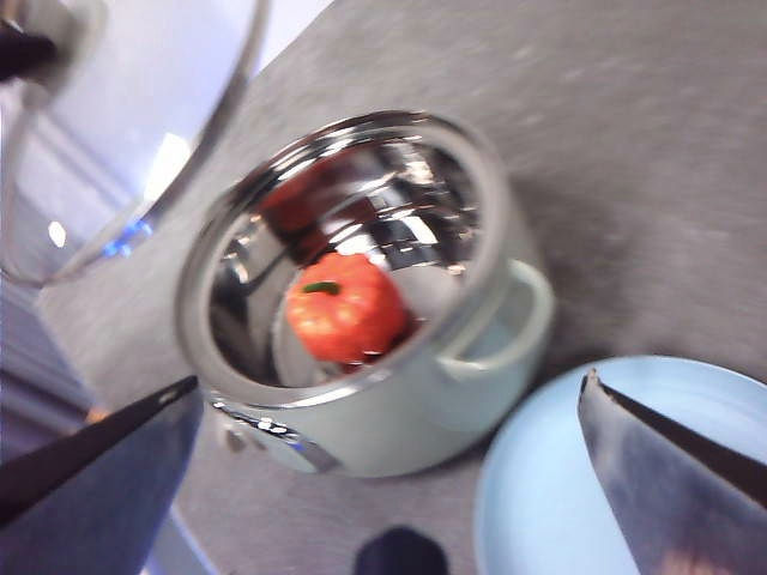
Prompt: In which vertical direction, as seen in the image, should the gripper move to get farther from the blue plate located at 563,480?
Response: Up.

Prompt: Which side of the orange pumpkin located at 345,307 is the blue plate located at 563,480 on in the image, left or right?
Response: Right.

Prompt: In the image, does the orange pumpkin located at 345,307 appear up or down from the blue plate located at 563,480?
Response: Up.

